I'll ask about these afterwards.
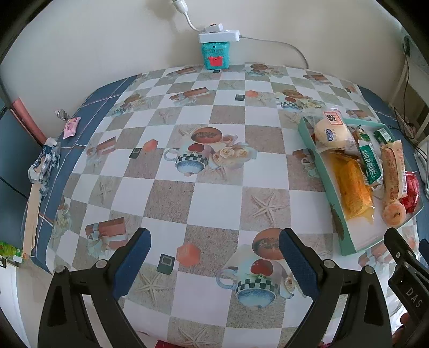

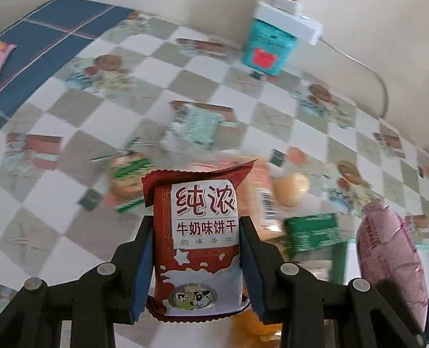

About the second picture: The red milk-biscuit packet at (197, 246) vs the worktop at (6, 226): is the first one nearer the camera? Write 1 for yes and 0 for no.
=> 1
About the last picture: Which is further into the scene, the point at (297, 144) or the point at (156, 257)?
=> point at (297, 144)
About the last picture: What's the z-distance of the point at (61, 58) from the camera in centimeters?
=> 33.5
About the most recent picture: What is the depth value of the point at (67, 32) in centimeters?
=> 37.1
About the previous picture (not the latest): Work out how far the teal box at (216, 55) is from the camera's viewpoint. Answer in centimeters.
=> 36.5
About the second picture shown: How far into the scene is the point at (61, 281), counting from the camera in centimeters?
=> 19.8
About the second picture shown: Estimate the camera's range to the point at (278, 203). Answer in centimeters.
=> 30.1
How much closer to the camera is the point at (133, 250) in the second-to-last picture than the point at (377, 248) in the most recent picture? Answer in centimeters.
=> 4.1
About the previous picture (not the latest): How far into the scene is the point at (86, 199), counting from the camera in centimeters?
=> 24.2
